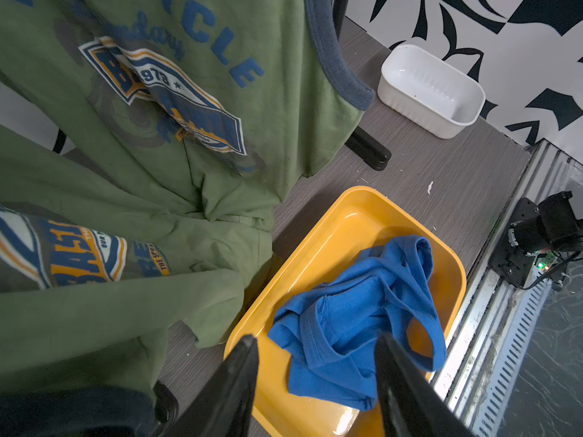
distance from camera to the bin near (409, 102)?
Approximately 21.4 inches.
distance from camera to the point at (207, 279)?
Approximately 9.9 inches.
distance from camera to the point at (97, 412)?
Approximately 4.7 inches.
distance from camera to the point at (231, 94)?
Approximately 8.5 inches.
